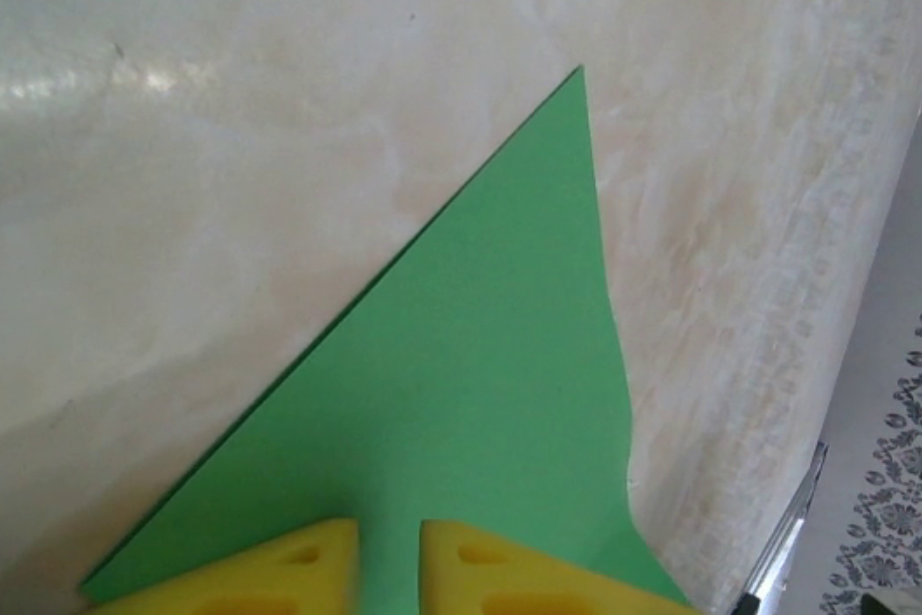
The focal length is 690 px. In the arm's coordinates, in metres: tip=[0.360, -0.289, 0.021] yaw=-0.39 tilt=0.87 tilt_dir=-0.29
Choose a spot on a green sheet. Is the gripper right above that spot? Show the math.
Green sheet: pixel (461, 395)
Spot straight below the gripper: (360, 534)
Gap right in the picture ≈ 0.023 m
Gap up in the picture ≈ 0.013 m
Picture right, in the arm's axes = (cos(yaw), sin(yaw)) = (cos(-0.39), sin(-0.39)) = (0.925, -0.380)
Picture up, in the arm's axes = (-sin(yaw), cos(yaw)) = (0.380, 0.925)
Move = gap right * picture right + gap up * picture up = 0.023 * (0.925, -0.380) + 0.013 * (0.380, 0.925) = (0.026, 0.003) m
Goal = tip + move = (0.360, -0.289) + (0.026, 0.003) = (0.386, -0.286) m
Length of the move = sqrt(0.026^2 + 0.003^2) = 0.026 m
Lined up (within 0.02 m)? 0.026 >= 0.02, so no
